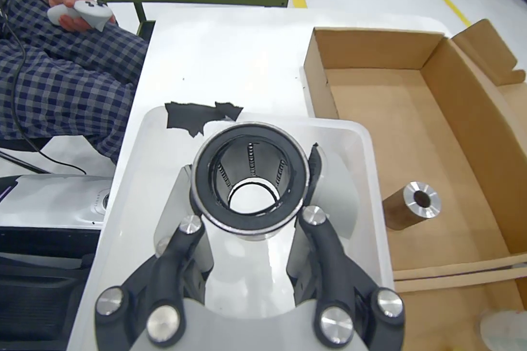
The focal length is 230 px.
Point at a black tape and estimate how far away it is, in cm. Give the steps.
Position in the image: (200, 115)
Edges: (167, 119), (236, 119)
Size in the image = 236 - 167 = 69 px
Actual size ≈ 6.4 cm
Depth = focal length × actual size / size in the image = 230 × 6.4 / 69 = 21.3 cm
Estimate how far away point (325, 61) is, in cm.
36.3
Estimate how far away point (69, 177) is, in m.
0.54
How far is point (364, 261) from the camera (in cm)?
16.8
